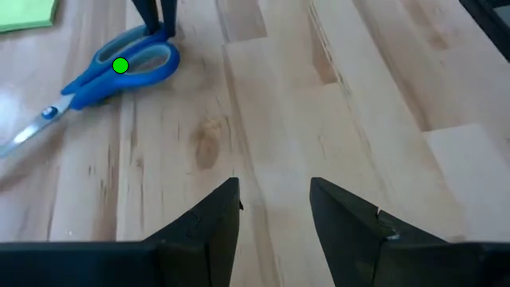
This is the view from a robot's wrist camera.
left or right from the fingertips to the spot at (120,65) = left
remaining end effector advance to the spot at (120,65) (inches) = 4.8
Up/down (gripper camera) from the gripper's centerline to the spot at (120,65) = up
